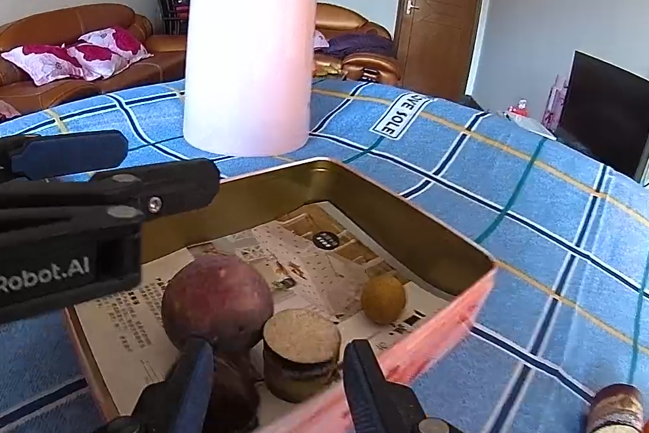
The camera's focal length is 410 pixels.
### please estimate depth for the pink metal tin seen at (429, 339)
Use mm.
161 mm.

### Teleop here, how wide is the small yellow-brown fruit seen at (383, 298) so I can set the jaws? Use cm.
About 2.5 cm across.

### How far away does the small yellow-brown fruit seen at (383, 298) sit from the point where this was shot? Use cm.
20.6 cm, roughly.

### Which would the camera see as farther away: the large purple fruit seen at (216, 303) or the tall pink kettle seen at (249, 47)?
The tall pink kettle is deeper.

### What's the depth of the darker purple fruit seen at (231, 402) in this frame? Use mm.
I'd say 141 mm.

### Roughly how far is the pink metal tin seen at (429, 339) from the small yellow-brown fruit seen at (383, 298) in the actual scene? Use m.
roughly 0.048 m

